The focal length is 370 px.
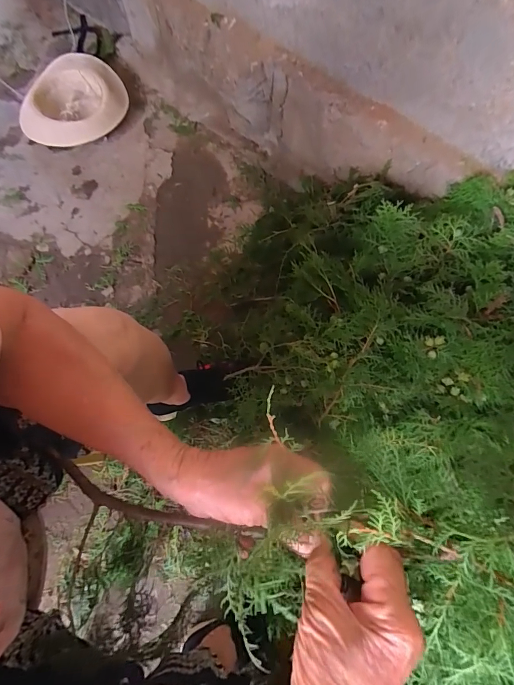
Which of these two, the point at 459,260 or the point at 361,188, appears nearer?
the point at 459,260

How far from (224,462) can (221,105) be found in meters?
1.016

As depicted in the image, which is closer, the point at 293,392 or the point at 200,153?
the point at 293,392

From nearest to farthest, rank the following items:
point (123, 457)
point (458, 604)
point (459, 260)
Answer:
point (458, 604) < point (123, 457) < point (459, 260)

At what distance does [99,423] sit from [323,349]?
40.7 centimetres

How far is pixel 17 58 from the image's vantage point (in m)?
1.196

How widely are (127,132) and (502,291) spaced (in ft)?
3.494

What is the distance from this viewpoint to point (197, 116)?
108.7 centimetres

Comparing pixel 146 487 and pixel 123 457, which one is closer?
pixel 123 457

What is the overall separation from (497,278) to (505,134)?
25.5 centimetres

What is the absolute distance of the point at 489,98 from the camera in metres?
0.579

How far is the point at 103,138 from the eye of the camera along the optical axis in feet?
3.496

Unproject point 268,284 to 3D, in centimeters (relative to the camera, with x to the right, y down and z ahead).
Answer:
(2.6, -13.0, 83.1)

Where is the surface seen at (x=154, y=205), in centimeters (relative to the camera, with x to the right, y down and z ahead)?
(-27.1, -36.1, 98.5)

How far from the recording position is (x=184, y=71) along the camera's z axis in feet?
3.297

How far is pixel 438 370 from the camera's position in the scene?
596 mm

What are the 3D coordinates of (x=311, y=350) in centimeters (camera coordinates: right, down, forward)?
(9.0, 1.4, 61.4)

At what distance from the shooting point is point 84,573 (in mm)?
667

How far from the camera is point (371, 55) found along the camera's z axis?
0.675 meters

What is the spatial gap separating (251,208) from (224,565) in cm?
80.5

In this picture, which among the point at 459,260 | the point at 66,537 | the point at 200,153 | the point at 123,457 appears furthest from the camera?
the point at 200,153

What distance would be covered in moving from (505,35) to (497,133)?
0.134 m

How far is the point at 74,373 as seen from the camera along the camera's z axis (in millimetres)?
293
